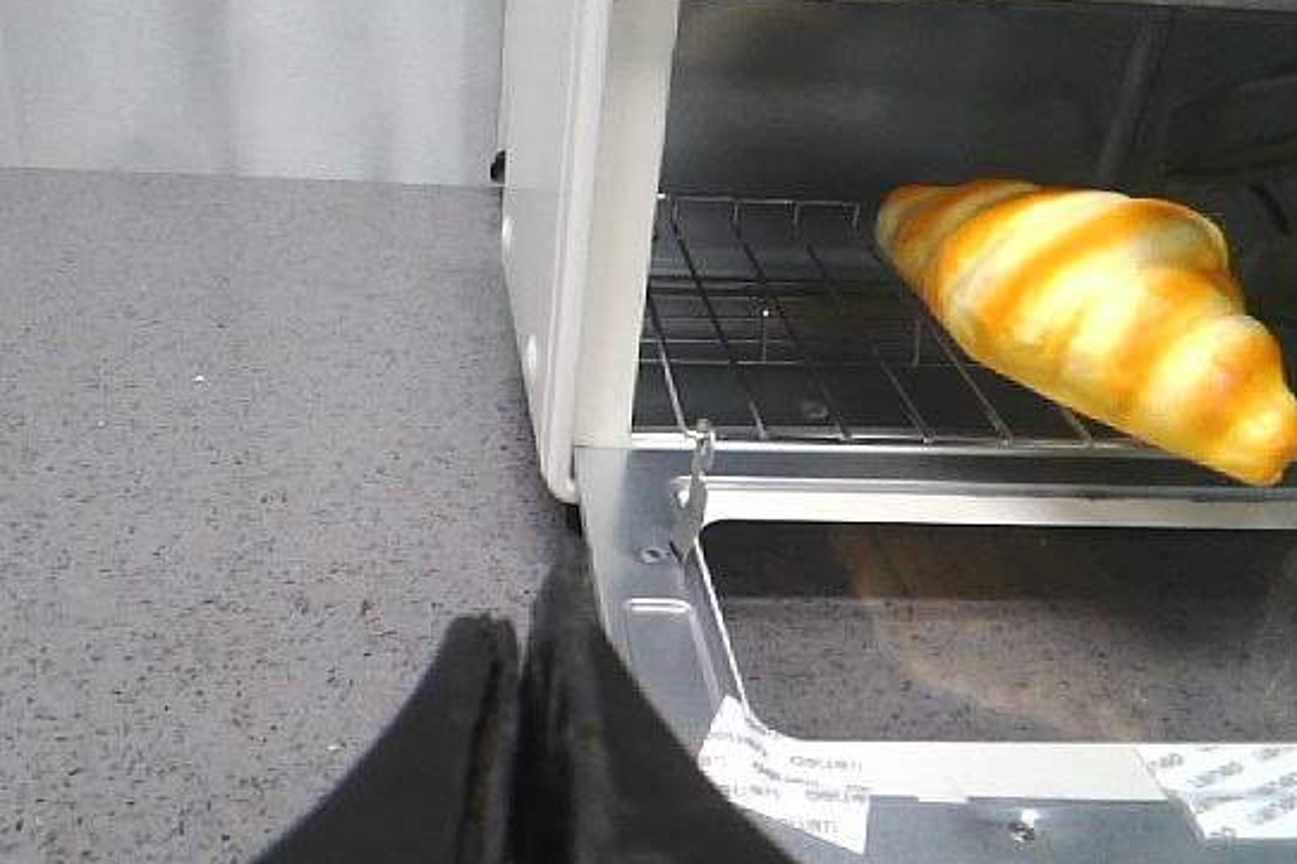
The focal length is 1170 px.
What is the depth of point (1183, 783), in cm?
26.9
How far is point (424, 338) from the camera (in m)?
0.533
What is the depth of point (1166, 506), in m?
0.371
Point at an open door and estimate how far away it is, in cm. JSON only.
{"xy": [920, 762], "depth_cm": 26.8}
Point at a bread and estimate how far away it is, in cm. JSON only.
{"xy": [1087, 309], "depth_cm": 32.3}
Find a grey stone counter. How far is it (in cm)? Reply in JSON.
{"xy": [132, 465], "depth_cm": 42.3}
